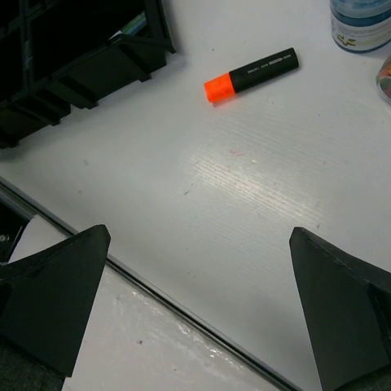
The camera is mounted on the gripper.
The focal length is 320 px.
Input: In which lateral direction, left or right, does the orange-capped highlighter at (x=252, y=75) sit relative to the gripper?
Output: right
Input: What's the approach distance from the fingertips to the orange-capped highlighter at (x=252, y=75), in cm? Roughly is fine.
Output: 24 cm
